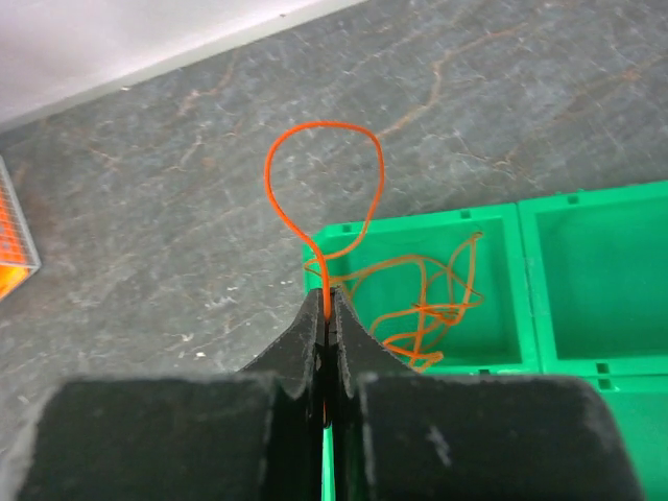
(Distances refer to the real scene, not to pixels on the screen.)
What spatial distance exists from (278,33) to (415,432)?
51.6 centimetres

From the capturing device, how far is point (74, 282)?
1.616 feet

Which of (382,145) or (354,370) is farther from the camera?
(382,145)

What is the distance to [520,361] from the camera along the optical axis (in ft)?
0.89

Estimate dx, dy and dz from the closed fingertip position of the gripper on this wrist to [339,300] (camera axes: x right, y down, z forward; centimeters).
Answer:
(0.5, -0.2, -1.4)

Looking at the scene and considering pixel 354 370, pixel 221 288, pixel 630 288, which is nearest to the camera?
pixel 354 370

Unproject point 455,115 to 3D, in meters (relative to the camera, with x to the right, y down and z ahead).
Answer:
(0.119, -0.130, 0.390)

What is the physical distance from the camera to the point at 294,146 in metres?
0.44

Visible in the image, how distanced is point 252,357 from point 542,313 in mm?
268

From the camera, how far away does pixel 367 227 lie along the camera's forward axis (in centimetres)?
31.4

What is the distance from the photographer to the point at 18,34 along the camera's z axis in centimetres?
46.7

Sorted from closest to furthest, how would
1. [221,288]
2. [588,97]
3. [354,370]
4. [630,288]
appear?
[354,370], [630,288], [588,97], [221,288]

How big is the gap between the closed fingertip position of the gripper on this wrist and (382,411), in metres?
0.12

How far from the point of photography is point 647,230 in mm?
317

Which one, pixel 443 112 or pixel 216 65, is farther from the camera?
pixel 216 65

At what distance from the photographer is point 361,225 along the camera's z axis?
315 millimetres

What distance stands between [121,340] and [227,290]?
0.14 meters

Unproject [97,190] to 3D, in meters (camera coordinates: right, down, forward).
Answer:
(-0.294, -0.076, 0.508)

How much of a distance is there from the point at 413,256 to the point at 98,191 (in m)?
0.40

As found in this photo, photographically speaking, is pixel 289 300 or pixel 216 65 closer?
pixel 289 300

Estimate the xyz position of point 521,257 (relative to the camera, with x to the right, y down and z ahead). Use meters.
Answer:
(0.129, 0.004, 0.278)

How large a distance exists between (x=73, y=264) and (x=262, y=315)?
26.7 cm

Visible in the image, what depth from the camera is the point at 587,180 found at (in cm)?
34.7

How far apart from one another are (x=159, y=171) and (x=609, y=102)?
1.536 ft

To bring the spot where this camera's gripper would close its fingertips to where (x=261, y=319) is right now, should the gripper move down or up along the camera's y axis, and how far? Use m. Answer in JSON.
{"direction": "down", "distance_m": 0.051}

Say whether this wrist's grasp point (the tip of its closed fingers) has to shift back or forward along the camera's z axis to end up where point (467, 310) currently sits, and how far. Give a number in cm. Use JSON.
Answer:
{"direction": "forward", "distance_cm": 20.5}

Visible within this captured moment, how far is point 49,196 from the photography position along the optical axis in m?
0.53
